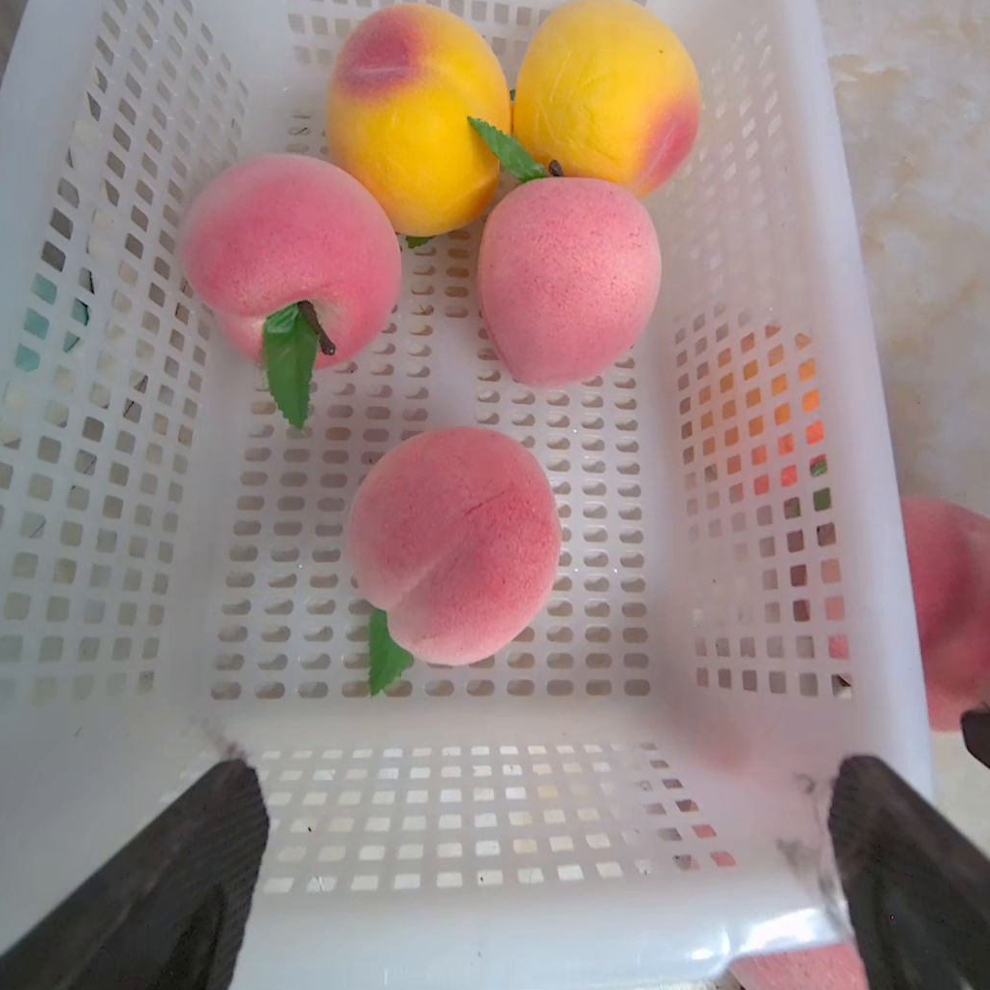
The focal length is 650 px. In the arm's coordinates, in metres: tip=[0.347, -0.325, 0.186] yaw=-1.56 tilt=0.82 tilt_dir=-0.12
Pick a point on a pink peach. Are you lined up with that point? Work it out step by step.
Pink peach: at (451, 524)
Spot straight below the gripper: (482, 731)
Gap right in the image ≈ -0.013 m
Gap up in the image ≈ 0.057 m
Image right, in the arm's axes = (cos(yaw), sin(yaw)) = (cos(-1.56), sin(-1.56)) = (0.011, -1.000)
Image up, in the arm's axes = (-sin(yaw), cos(yaw)) = (1.000, 0.011)
Move = gap right × image right + gap up × image up = -0.013 × (0.011, -1.000) + 0.057 × (1.000, 0.011) = (0.057, 0.014) m
New position = tip + move = (0.347, -0.325) + (0.057, 0.014) = (0.404, -0.311) m
Distance to move = √(0.057² + 0.014²) = 0.059 m
Lined up (within 0.02 m)? 0.059 ≥ 0.02, so no
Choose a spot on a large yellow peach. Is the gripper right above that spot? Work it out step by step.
Large yellow peach: at (419, 77)
Spot straight below the gripper: (482, 731)
Gap right in the image ≈ -0.031 m
Gap up in the image ≈ 0.213 m
Image right, in the arm's axes = (cos(yaw), sin(yaw)) = (cos(-1.56), sin(-1.56)) = (0.011, -1.000)
Image up, in the arm's axes = (-sin(yaw), cos(yaw)) = (1.000, 0.011)
Move = gap right × image right + gap up × image up = -0.031 × (0.011, -1.000) + 0.213 × (1.000, 0.011) = (0.213, 0.033) m
New position = tip + move = (0.347, -0.325) + (0.213, 0.033) = (0.560, -0.292) m
Distance to move = √(0.213² + 0.033²) = 0.216 m
Lined up (within 0.02 m)? 0.216 ≥ 0.02, so no
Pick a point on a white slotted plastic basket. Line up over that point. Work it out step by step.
White slotted plastic basket: at (548, 823)
Spot straight below the gripper: (482, 731)
Gap right in the image ≈ 0.017 m
Gap up in the image ≈ -0.019 m
Image right, in the arm's axes = (cos(yaw), sin(yaw)) = (cos(-1.56), sin(-1.56)) = (0.011, -1.000)
Image up, in the arm's axes = (-sin(yaw), cos(yaw)) = (1.000, 0.011)
Move = gap right × image right + gap up × image up = 0.017 × (0.011, -1.000) + (-0.019) × (1.000, 0.011) = (-0.019, -0.017) m
New position = tip + move = (0.347, -0.325) + (-0.019, -0.017) = (0.328, -0.342) m
Distance to move = √((-0.019)² + (-0.017)²) = 0.025 m
Lined up before moving (within 0.02 m)? 0.025 ≥ 0.02, so no
